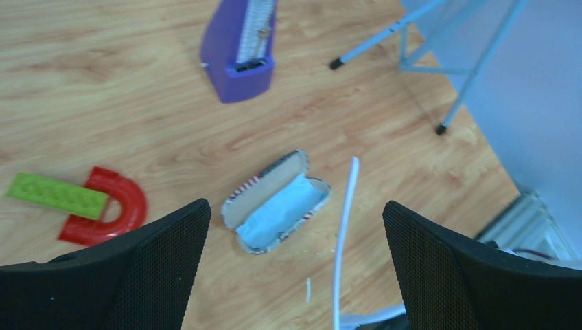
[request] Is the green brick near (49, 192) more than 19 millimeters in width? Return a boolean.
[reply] True
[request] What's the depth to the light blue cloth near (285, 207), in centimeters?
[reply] 46 centimeters
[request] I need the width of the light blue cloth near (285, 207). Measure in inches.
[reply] 2 inches
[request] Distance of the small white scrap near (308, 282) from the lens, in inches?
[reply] 18 inches
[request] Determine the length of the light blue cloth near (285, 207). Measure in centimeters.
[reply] 14 centimeters
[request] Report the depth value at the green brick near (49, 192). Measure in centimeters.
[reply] 34 centimeters
